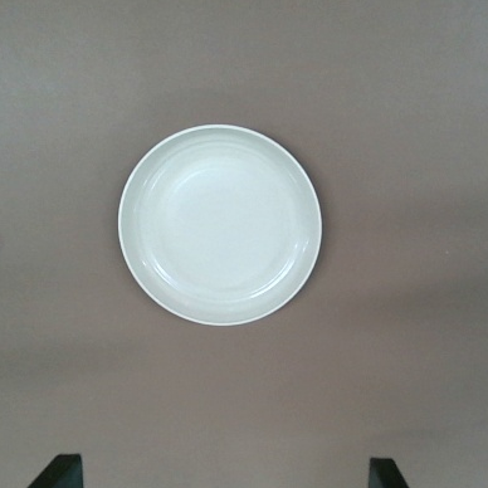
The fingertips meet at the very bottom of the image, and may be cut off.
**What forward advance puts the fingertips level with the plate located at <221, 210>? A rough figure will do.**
337mm

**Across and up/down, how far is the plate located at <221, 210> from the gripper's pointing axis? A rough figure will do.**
left: 26mm / up: 102mm

